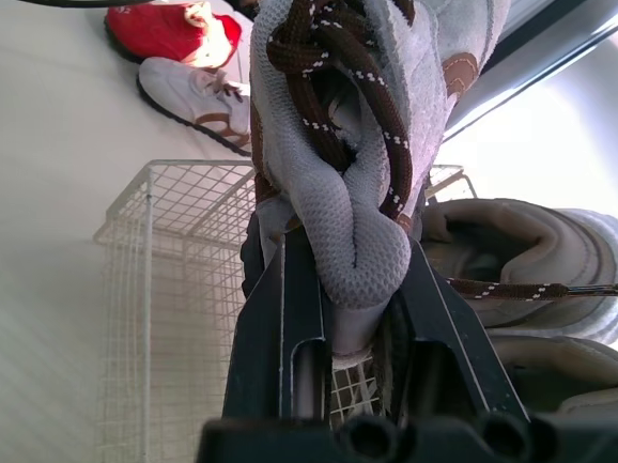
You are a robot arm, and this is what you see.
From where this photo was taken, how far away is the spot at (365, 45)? 73 millimetres.
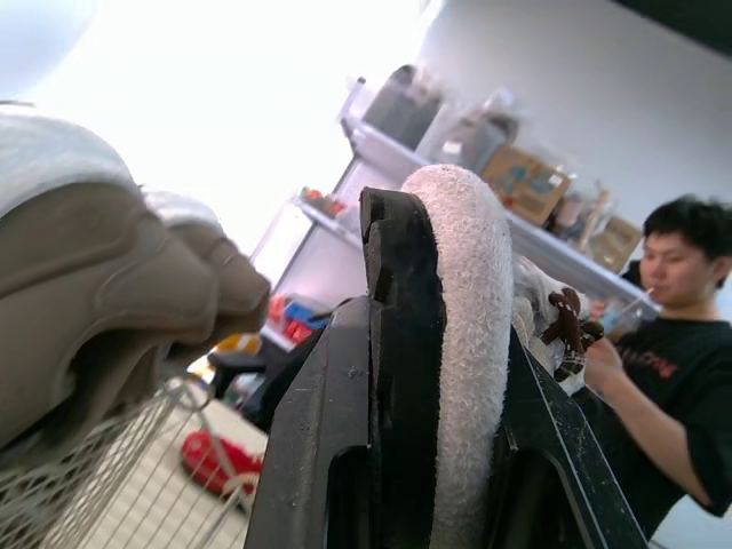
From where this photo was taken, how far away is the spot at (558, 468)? 54 millimetres.
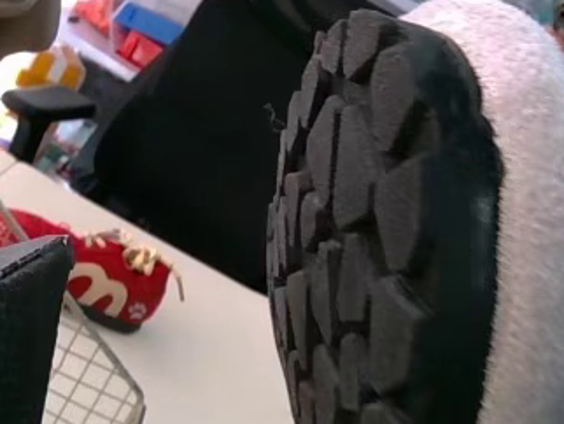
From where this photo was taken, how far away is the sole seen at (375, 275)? 82 millimetres.
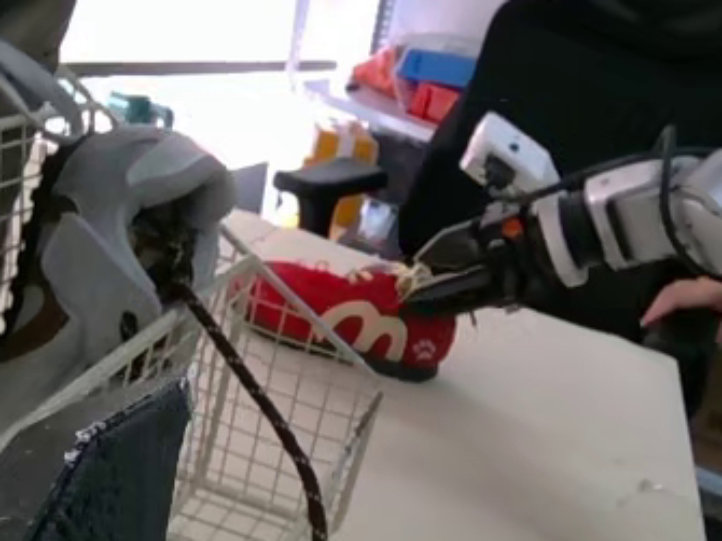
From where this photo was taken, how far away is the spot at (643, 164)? 481 millimetres.
